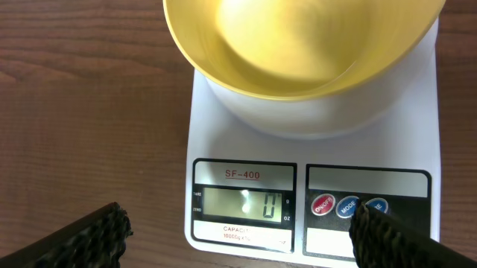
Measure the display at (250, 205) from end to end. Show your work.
True span ~ 5.1 cm
Opposite edges: (203, 201), (281, 208)
Span in the image = sqrt((281 - 203)**2 + (208 - 201)**2) = 78 px
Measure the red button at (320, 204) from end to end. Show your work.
True span ~ 1.3 cm
Opposite edges: (311, 204), (334, 204)
Span in the image = 334 - 311 = 23 px
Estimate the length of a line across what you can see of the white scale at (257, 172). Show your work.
True span ~ 15.2 cm
Opposite edges: (186, 171), (439, 159)
Span in the image = sqrt((439 - 186)**2 + (171 - 159)**2) = 253 px
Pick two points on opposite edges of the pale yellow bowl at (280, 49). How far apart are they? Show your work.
True span ~ 8.9 cm
Opposite edges: (180, 50), (409, 50)
Span in the image = 409 - 180 = 229 px
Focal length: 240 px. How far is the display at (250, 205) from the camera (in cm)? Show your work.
Distance from the camera = focal length * true span / span in the image = 240 * 5.1 / 78 = 15.7 cm
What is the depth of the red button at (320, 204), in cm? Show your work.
Distance from the camera = focal length * true span / span in the image = 240 * 1.3 / 23 = 13.6 cm
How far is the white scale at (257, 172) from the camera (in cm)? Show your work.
Distance from the camera = focal length * true span / span in the image = 240 * 15.2 / 253 = 14.4 cm
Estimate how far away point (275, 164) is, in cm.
15.3
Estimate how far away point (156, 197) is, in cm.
18.7
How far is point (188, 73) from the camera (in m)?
0.198
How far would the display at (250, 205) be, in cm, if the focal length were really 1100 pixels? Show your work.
Distance from the camera = focal length * true span / span in the image = 1100 * 5.1 / 78 = 71.9 cm
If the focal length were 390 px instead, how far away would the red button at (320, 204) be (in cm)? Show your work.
Distance from the camera = focal length * true span / span in the image = 390 * 1.3 / 23 = 22.0 cm
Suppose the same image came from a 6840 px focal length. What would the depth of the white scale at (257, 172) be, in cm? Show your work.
Distance from the camera = focal length * true span / span in the image = 6840 * 15.2 / 253 = 410.9 cm
